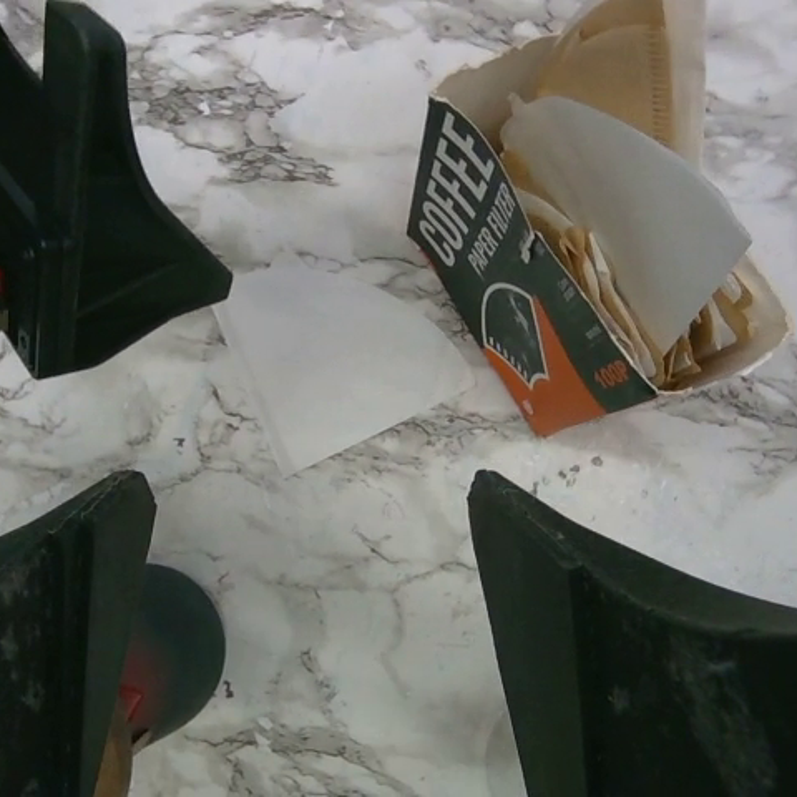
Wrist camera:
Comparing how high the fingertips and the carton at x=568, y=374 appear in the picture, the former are lower.
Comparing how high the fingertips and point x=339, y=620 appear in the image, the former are higher.
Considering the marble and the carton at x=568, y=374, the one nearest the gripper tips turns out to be the carton.
